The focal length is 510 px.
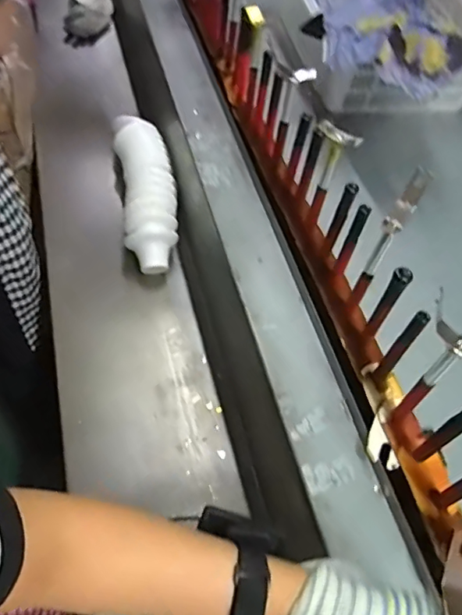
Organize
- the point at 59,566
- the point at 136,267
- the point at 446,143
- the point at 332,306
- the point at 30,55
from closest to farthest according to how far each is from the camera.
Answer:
1. the point at 59,566
2. the point at 332,306
3. the point at 136,267
4. the point at 446,143
5. the point at 30,55

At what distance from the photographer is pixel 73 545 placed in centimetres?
31.9

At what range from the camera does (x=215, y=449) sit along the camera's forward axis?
766 mm

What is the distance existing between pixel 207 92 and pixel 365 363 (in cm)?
68.1

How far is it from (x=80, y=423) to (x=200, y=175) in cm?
45.4

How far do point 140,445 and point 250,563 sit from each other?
1.451ft

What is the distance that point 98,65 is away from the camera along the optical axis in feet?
4.751

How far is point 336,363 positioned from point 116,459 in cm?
36.0

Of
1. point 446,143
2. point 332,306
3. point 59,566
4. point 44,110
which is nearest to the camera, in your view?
point 59,566

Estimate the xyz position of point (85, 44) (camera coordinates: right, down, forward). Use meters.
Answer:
(-0.406, -0.733, 1.430)

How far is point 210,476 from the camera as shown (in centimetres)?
73.8

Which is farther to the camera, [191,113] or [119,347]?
[191,113]

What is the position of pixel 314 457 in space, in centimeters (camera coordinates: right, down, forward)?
(9.9, 17.9, 59.5)

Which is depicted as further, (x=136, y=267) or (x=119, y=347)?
(x=136, y=267)

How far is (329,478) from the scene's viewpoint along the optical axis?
22.94 inches

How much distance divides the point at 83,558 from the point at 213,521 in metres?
0.120

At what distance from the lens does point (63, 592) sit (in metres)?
0.316

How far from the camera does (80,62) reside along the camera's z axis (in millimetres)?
1437

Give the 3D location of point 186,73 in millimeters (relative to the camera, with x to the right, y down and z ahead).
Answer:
(-94, -492, 1086)

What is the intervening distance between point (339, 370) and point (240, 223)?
29.6 cm

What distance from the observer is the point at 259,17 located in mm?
821

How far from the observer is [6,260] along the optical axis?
88.6 cm
